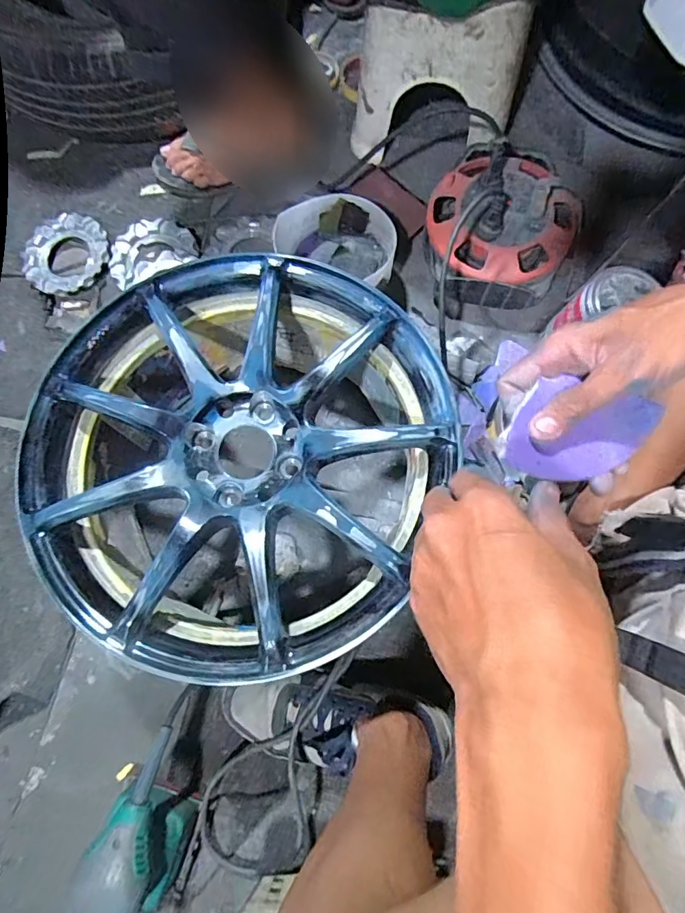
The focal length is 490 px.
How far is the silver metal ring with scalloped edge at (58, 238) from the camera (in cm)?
75.1
